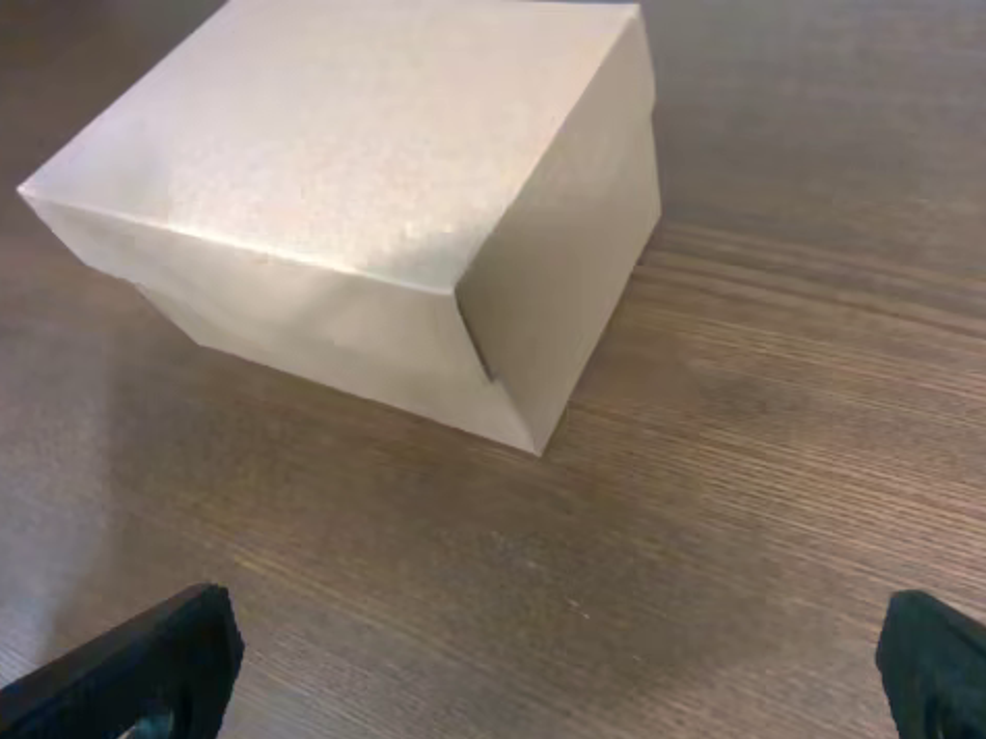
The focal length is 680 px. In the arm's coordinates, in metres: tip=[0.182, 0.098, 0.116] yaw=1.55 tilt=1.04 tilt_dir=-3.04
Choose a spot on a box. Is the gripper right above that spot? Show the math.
Box: at (362, 185)
Where the gripper would land: (647, 730)
Gap right in the image ~ -0.069 m
Gap up in the image ~ 0.138 m
Image right, in the arm's axes = (cos(yaw), sin(yaw)) = (cos(1.55), sin(1.55)) = (0.021, 1.000)
Image up, in the arm's axes = (-sin(yaw), cos(yaw)) = (-1.000, 0.021)
Move = gap right * image right + gap up * image up = -0.069 * (0.021, 1.000) + 0.138 * (-1.000, 0.021) = (-0.139, -0.066) m
Goal = tip + move = (0.182, 0.098) + (-0.139, -0.066) = (0.043, 0.032) m
Length of the move = sqrt((-0.139)**2 + (-0.066)**2) = 0.154 m
Lined up (within 0.02 m)? 0.154 >= 0.02, so no
